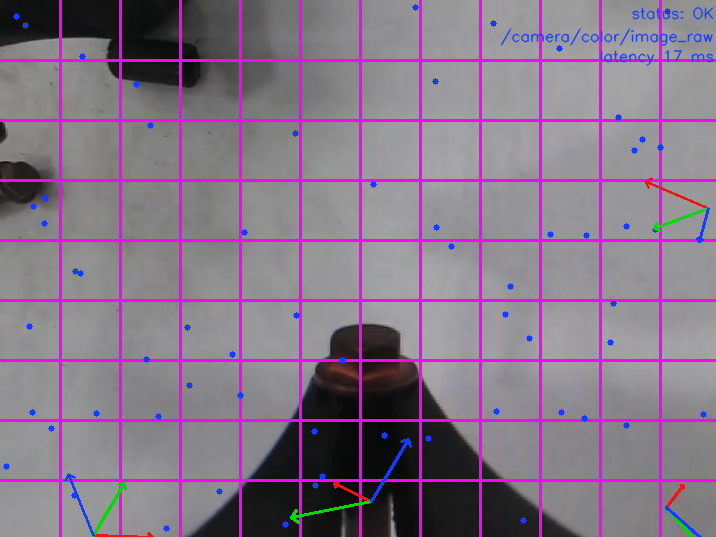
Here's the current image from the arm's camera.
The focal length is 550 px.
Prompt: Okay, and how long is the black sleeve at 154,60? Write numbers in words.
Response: Four centimetres

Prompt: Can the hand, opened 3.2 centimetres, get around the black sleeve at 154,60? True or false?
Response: True

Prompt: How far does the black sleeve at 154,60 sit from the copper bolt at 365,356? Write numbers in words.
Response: Eighteen centimetres

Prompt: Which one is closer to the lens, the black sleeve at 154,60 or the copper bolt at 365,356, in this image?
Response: The copper bolt

